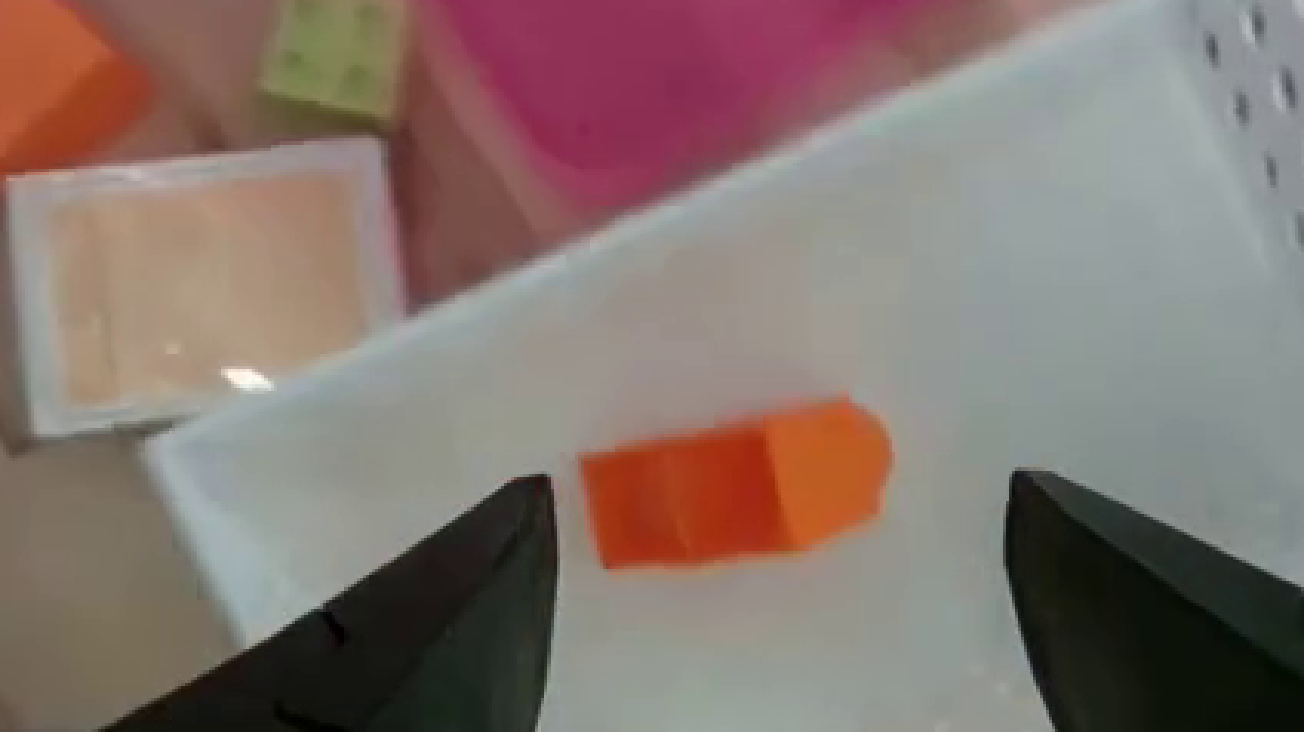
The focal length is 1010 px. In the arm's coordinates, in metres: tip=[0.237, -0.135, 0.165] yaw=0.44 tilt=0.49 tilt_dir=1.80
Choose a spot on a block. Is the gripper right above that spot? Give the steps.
Block: pixel (333, 59)
Going straight down, the gripper lands at: (693, 507)
Gap right in the image ≈ -0.092 m
Gap up in the image ≈ 0.114 m
Image right, in the arm's axes = (cos(yaw), sin(yaw)) = (cos(0.44), sin(0.44)) = (0.905, 0.426)
Image up, in the arm's axes = (-sin(yaw), cos(yaw)) = (-0.426, 0.905)
Move = gap right × image right + gap up × image up = -0.092 × (0.905, 0.426) + 0.114 × (-0.426, 0.905) = (-0.132, 0.064) m
New position = tip + move = (0.237, -0.135) + (-0.132, 0.064) = (0.105, -0.071) m
Distance to move = √((-0.132)² + 0.064²) = 0.147 m
Lined up (within 0.02 m)? 0.147 ≥ 0.02, so no
